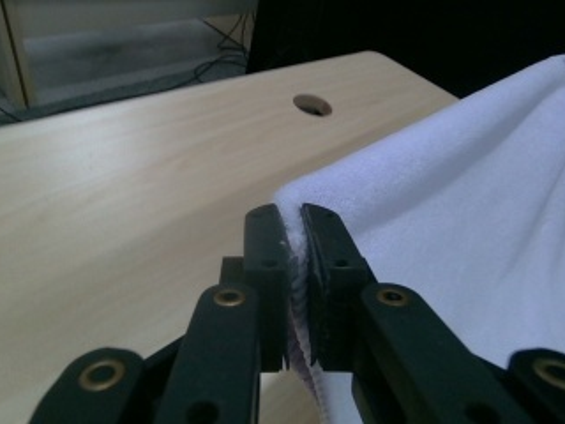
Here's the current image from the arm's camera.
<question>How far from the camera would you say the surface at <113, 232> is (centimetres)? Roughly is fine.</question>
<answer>about 27 centimetres</answer>
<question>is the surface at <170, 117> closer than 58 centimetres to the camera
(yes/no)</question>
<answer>yes</answer>
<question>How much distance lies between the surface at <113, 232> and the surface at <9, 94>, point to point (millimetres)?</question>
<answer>about 1343 millimetres</answer>
